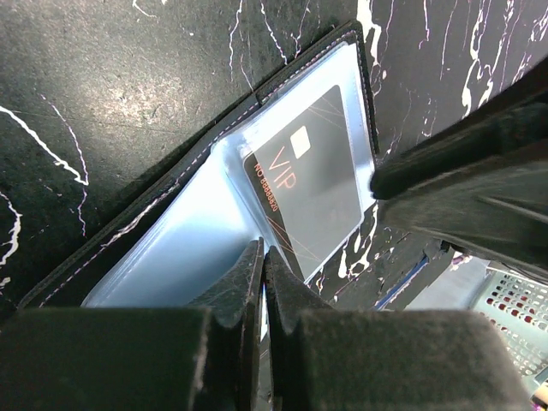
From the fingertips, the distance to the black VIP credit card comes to four centimetres.
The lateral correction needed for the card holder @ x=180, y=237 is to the left.
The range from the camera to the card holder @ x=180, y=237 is twelve centimetres.
